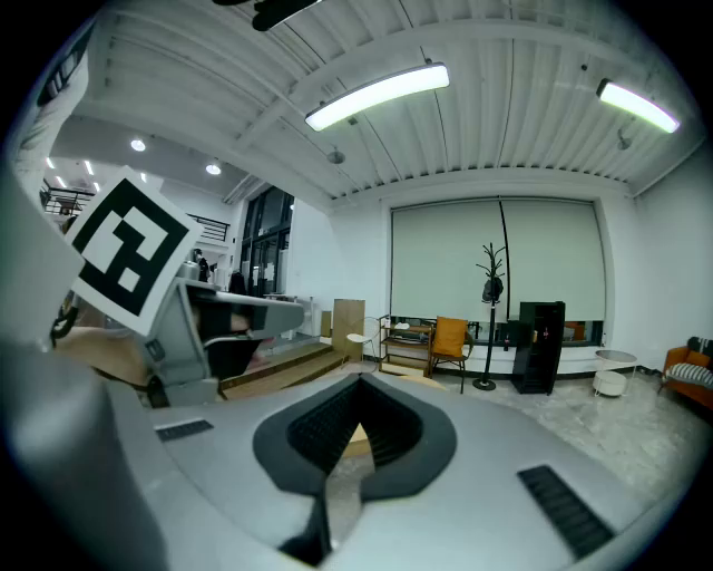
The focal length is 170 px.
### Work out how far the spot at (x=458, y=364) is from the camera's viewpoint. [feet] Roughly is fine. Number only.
7

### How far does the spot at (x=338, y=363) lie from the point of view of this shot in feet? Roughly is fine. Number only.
8

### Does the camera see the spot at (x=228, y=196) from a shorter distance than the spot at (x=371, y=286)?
No

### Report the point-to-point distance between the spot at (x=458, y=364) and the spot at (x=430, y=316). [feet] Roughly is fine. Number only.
3

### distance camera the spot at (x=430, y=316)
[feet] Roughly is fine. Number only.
8

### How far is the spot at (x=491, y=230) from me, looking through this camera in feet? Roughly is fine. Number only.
7

